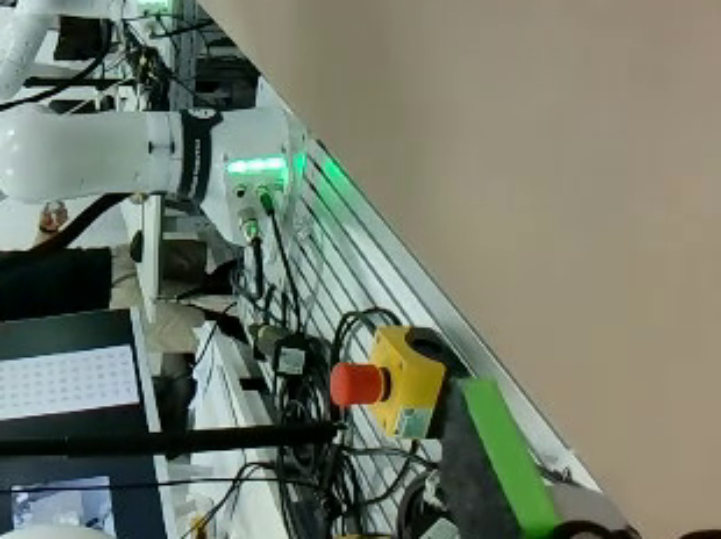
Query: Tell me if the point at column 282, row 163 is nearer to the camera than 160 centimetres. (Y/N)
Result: Y
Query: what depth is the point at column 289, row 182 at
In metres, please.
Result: 1.089 metres
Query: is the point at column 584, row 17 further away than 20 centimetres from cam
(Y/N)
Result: Y
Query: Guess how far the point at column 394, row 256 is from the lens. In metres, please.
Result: 0.832 metres
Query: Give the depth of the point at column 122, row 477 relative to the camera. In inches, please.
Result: 51.2 inches
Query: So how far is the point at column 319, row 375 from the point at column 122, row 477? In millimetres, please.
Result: 493 millimetres
